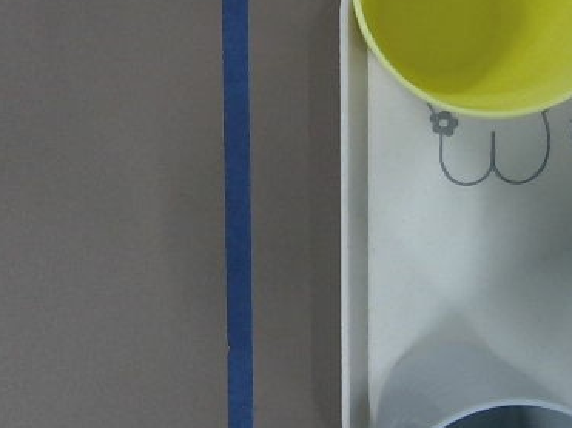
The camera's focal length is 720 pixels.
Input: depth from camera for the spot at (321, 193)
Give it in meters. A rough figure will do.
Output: 0.28 meters.
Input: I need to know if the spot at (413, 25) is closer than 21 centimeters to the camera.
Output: No.
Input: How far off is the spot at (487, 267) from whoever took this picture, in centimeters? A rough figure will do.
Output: 28 centimeters.
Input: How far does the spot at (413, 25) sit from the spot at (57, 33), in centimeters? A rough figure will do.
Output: 14 centimeters.
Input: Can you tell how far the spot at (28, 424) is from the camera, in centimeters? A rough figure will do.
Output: 29 centimeters.
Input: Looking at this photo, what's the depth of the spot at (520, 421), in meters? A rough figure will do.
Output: 0.28 meters.
